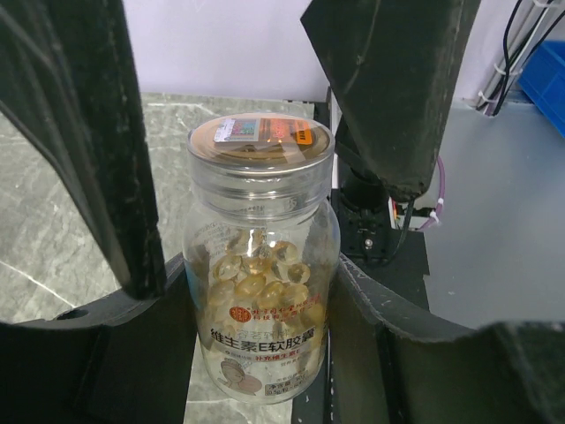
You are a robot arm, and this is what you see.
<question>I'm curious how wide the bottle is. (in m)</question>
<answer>0.047</answer>
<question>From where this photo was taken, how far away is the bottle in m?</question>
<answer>0.094</answer>
